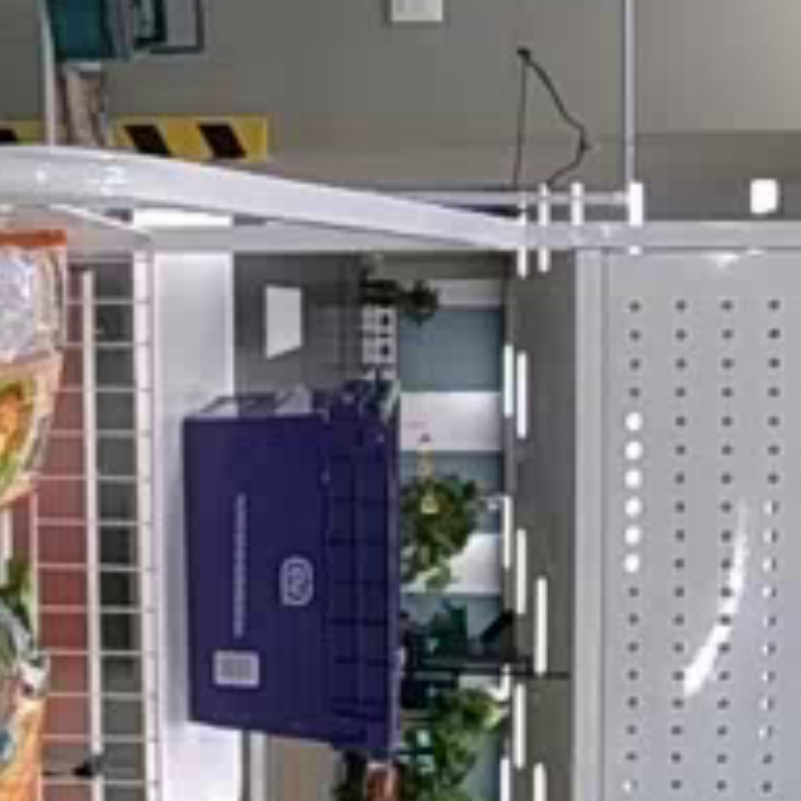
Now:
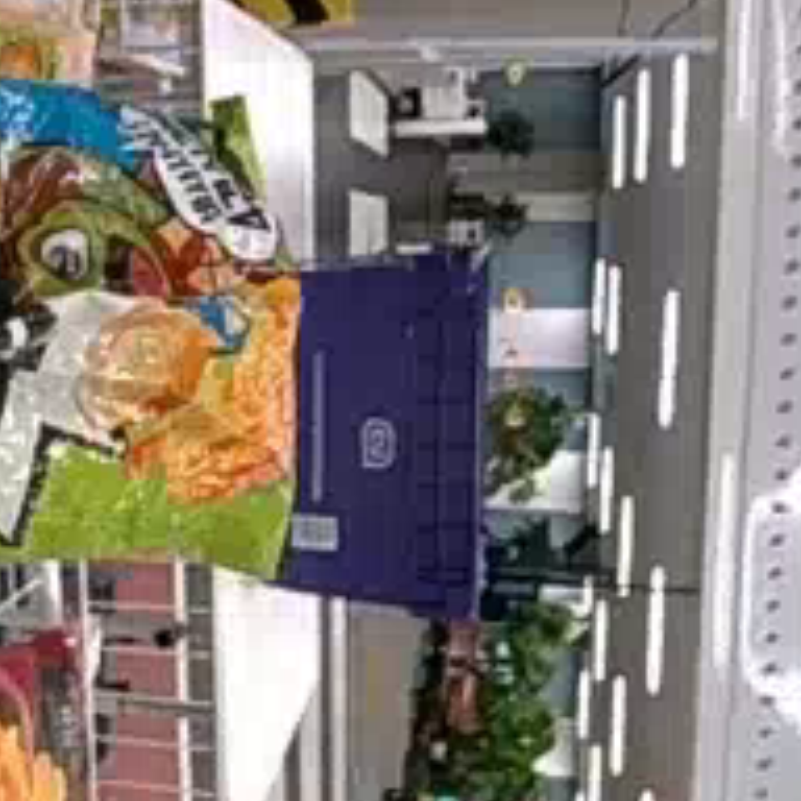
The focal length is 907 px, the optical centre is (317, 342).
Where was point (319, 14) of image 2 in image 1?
[235, 150]
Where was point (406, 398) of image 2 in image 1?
[323, 538]
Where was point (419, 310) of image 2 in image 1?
[333, 456]
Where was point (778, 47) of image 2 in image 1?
[613, 360]
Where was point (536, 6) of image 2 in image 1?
[438, 148]
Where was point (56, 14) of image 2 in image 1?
[34, 351]
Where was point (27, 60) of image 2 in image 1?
[11, 399]
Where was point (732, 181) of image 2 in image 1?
[582, 463]
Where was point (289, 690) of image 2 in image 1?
out of view
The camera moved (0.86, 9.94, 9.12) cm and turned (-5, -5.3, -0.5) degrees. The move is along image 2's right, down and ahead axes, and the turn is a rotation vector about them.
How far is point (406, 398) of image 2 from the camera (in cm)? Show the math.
Match in image 1: (323, 538)
Lens distortion: small
With the camera's turn undone = (323, 538) rotated by (5, 5.3, 0.5) degrees = (405, 458)
Shift in y = 458 − 398 = 60 px
Pixels from centre = 458 − 342 = 116 px
Depth = (focal length × move down − pixels from centre × move ahead) / shift = (907 × 9.94 − 116 × 9.12) / 60 = (9015.58 − 1057.92) / 60 = 7957.66 / 60 = 132.6 cm
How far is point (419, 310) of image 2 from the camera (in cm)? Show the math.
Match in image 1: (333, 456)
Lens distortion: small
With the camera's turn undone = (333, 456) rotated by (5, 5.3, 0.5) degrees = (416, 377)
Shift in y = 377 − 310 = 67 px
Pixels from centre = 377 − 342 = 35 px
Depth = (focal length × move down − pixels from centre × move ahead) / shift = (907 × 9.94 − 35 × 9.12) / 67 = (9015.58 − 319.2) / 67 = 8696.38 / 67 = 129.8 cm
